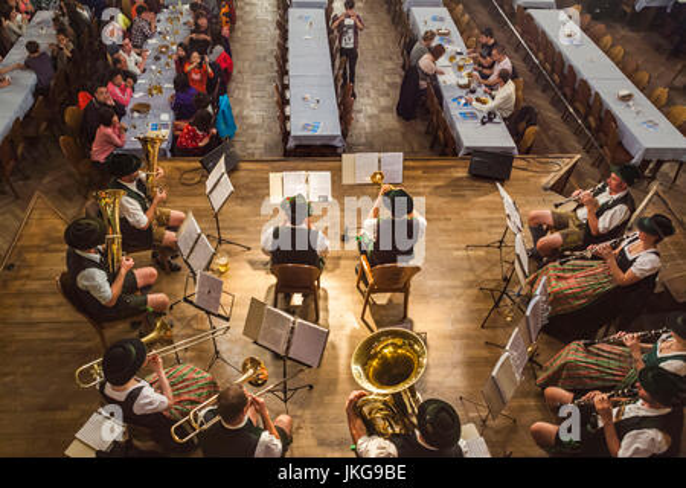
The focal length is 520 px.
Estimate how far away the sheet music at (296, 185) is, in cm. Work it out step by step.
Opposite edges: (292, 171), (292, 196)
True size ≈ 28.3 cm
Size in pixels = 196 - 171 = 25 px
Distance = focal length * true size / size in pixels = 520 * 28.3 / 25 = 588.6 cm
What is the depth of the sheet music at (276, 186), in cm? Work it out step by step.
Opposite edges: (275, 172), (276, 204)
True size ≈ 35.8 cm
Size in pixels = sqrt((276 - 275)^2 + (204 - 172)^2) = 32 px
Distance = focal length * true size / size in pixels = 520 * 35.8 / 32 = 581.8 cm
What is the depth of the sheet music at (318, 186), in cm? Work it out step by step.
Opposite edges: (319, 171), (319, 201)
True size ≈ 35.4 cm
Size in pixels = 201 - 171 = 30 px
Distance = focal length * true size / size in pixels = 520 * 35.4 / 30 = 613.6 cm
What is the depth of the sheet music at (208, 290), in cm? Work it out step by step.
Opposite edges: (208, 272), (208, 312)
True size ≈ 33.0 cm
Size in pixels = 312 - 272 = 40 px
Distance = focal length * true size / size in pixels = 520 * 33.0 / 40 = 429.0 cm
